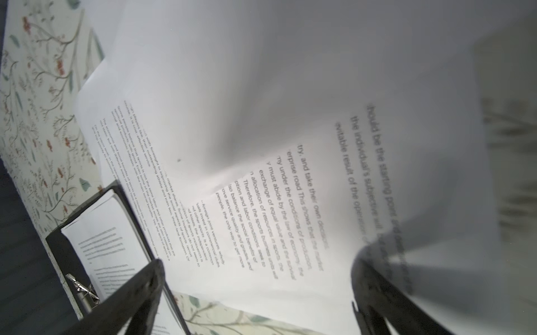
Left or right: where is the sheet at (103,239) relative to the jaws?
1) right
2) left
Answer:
2
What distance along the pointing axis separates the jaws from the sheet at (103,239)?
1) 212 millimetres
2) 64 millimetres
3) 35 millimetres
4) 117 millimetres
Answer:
4
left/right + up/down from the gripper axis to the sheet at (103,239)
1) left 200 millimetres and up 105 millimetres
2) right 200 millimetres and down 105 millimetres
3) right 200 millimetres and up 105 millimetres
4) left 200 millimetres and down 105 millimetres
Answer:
4
